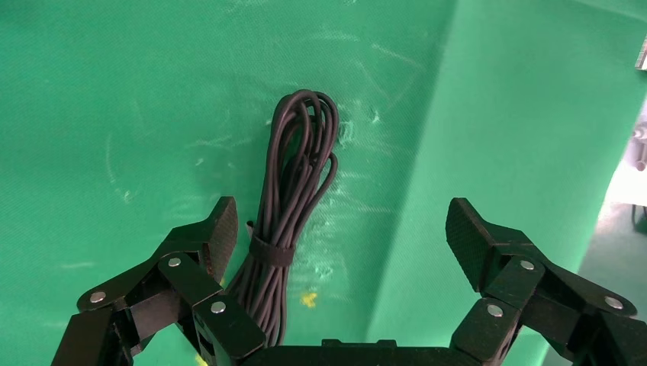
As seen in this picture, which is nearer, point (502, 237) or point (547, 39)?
point (502, 237)

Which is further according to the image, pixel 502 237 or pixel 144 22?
pixel 144 22

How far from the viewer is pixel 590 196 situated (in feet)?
0.772

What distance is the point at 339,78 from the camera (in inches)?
7.84

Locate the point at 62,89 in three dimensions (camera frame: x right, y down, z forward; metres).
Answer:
(-0.147, -0.055, 0.185)

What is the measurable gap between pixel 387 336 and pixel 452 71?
18.9 centimetres

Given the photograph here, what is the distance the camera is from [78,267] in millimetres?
208

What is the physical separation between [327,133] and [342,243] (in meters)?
0.075

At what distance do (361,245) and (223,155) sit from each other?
0.349 ft

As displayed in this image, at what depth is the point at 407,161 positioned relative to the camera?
215 mm

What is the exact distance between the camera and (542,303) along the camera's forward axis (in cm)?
10.2

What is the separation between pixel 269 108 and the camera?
19.9cm

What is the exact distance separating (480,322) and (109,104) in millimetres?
211

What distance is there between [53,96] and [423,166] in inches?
8.77

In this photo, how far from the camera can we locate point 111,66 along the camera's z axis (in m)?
0.185

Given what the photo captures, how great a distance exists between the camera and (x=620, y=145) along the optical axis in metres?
0.229

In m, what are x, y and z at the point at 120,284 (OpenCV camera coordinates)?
(-0.060, 0.029, 0.096)

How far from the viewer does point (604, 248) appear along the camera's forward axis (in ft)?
0.808

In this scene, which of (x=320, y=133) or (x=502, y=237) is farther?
(x=320, y=133)

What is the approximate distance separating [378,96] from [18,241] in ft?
0.776

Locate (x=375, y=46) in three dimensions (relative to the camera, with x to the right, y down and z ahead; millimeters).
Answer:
(31, -84, 197)
